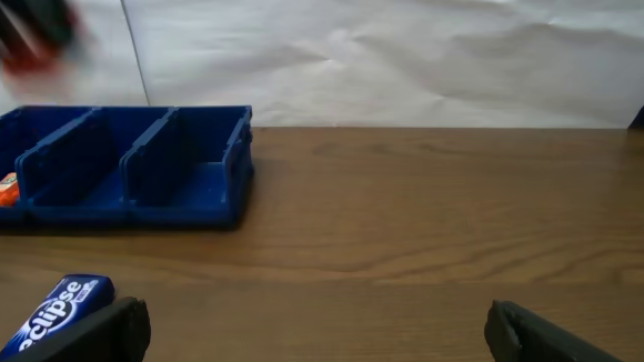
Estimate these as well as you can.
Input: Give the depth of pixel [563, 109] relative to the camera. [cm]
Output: 58.9 centimetres.
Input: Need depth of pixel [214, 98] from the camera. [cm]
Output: 56.2 centimetres.
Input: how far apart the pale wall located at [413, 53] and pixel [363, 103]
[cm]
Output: 10.3 centimetres.
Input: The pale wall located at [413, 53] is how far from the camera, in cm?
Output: 54.2 centimetres.
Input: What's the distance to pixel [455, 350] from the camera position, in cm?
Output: 25.9 centimetres.
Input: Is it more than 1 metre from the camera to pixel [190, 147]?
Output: No.
